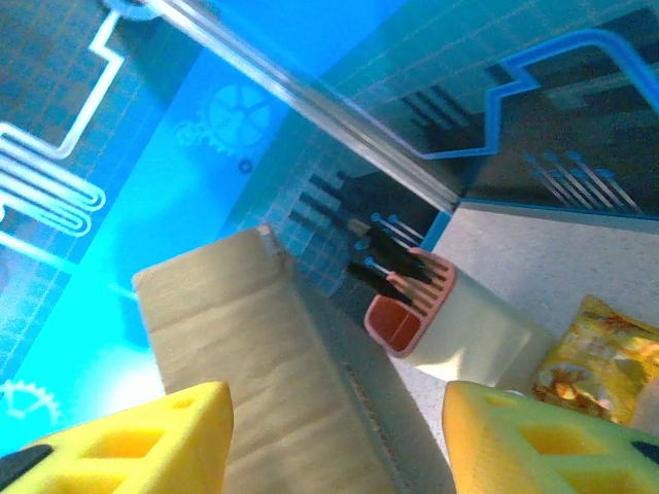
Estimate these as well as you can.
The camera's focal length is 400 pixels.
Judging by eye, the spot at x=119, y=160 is 72.8 cm from the camera.
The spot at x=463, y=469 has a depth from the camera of 8.0 cm.
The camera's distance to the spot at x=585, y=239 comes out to 57.4 cm.
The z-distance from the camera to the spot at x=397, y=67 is 54.0 cm.
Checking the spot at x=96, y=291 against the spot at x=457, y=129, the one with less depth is the spot at x=457, y=129.
